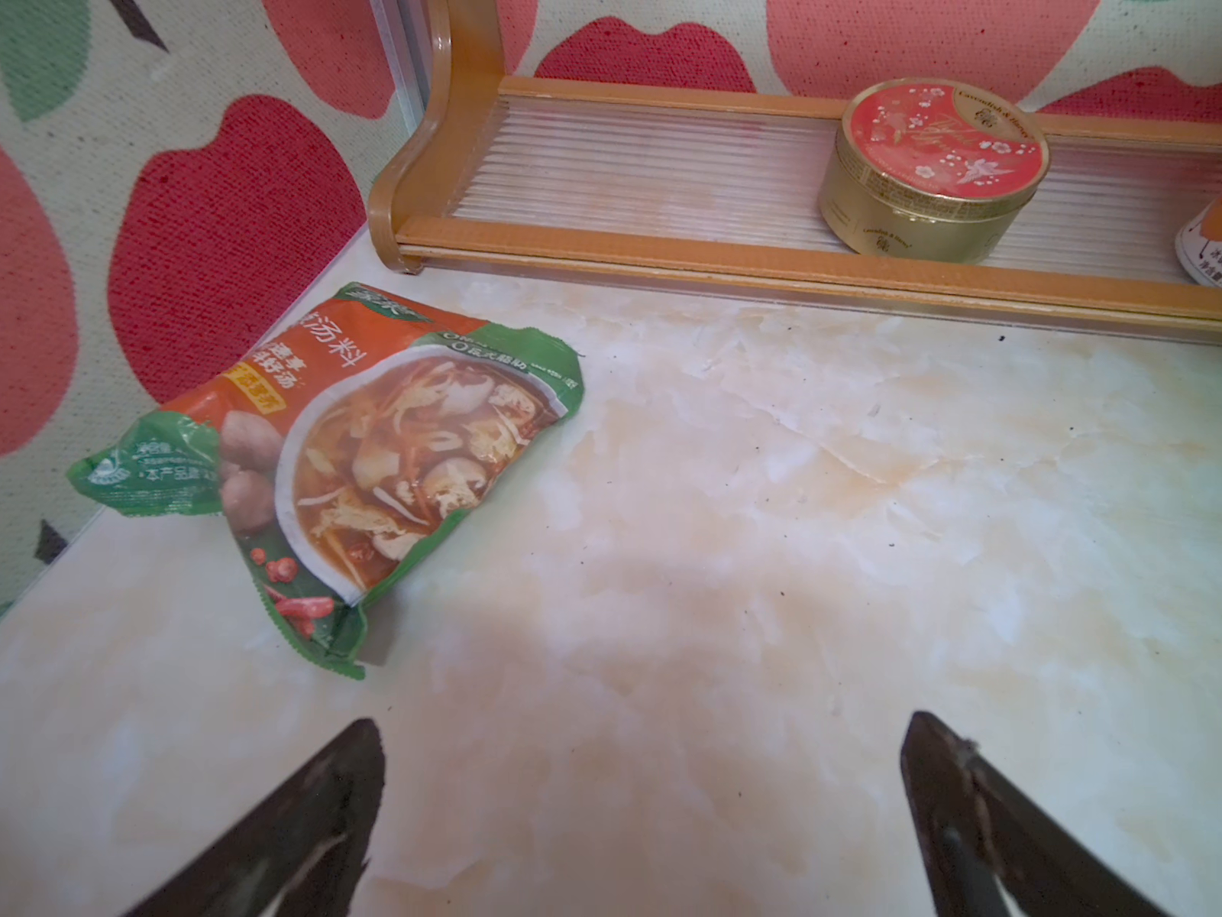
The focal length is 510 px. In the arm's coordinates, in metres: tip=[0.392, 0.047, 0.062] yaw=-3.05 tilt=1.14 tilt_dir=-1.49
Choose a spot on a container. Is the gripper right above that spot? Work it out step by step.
Container: at (942, 157)
Where the gripper would land: (633, 784)
Error right in the picture ≈ 0.144 m
Error up in the picture ≈ 0.233 m
Picture right, in the arm's axes = (cos(yaw), sin(yaw)) = (cos(-3.05), sin(-3.05)) = (-0.996, -0.091)
Picture up, in the arm's axes = (-sin(yaw), cos(yaw)) = (0.091, -0.996)
Move = error right · picture right + error up · picture up = 0.144 · (-0.996, -0.091) + 0.233 · (0.091, -0.996) = (-0.122, -0.245) m
New position = tip + move = (0.392, 0.047) + (-0.122, -0.245) = (0.270, -0.198) m
Length of the move = √((-0.122)² + (-0.245)²) = 0.274 m
Lined up (within 0.02 m)? 0.274 ≥ 0.02, so no
